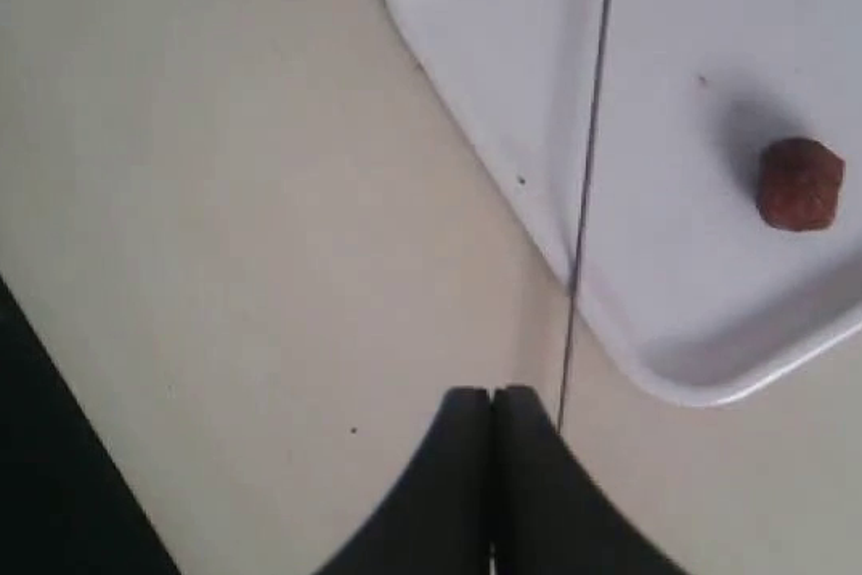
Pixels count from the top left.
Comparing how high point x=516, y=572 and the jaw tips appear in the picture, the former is lower.
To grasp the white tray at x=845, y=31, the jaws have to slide right.
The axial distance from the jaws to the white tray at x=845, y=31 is 6.3 inches.
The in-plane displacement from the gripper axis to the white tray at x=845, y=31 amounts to 4.6 inches to the right and 1.7 inches up.
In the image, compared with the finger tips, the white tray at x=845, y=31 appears higher.
